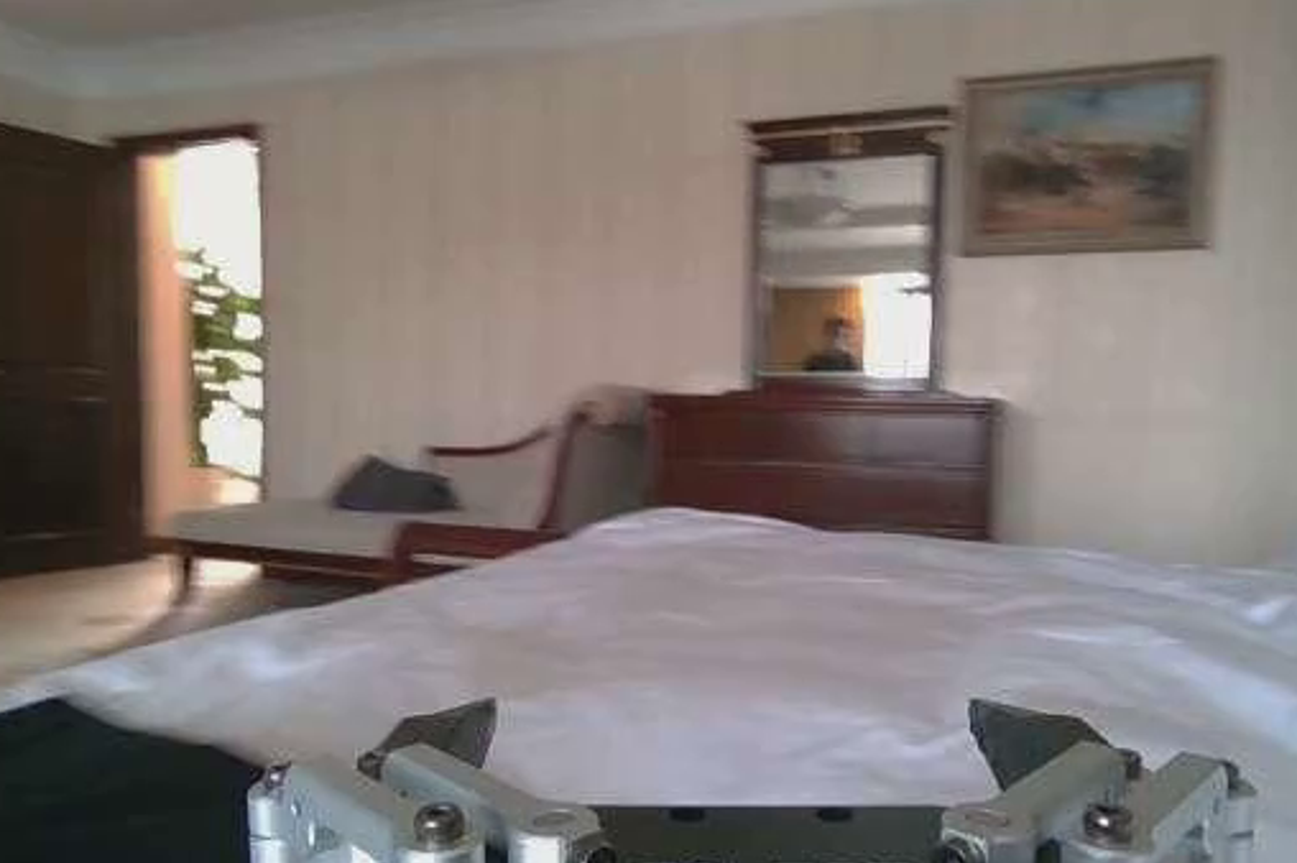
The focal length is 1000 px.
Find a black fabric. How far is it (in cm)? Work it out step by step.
Pixel: (379, 483)
Endpoints: (342, 481), (454, 490)
Size in the image = sqrt((454 - 342)^2 + (490 - 481)^2) = 112 px
Physical size: about 45.5 cm
Distance = focal length * physical size / size in the image = 1000 * 45.5 / 112 = 406.2 cm
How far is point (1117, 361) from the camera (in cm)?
336.2
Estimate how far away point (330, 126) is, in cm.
439.5
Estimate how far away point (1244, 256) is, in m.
3.208
